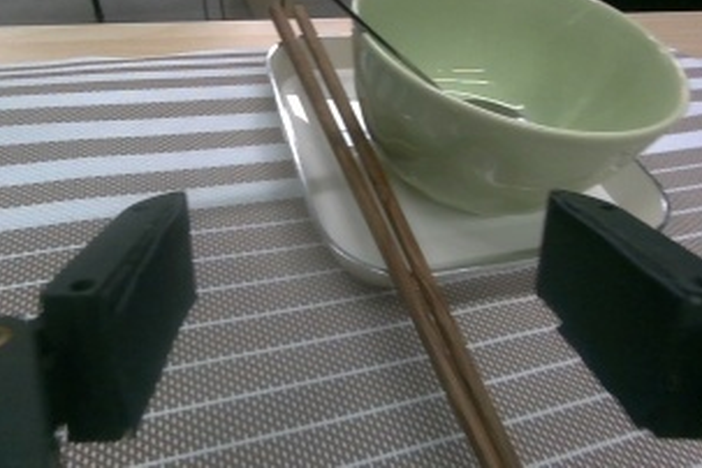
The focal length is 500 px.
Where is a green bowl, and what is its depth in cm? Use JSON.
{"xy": [522, 75], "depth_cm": 23.8}
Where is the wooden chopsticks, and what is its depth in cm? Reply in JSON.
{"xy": [383, 214], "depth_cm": 18.1}
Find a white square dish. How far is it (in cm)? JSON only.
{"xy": [473, 244], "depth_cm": 19.3}
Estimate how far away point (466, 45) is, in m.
0.235
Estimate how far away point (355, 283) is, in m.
0.182
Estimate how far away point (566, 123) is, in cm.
22.5
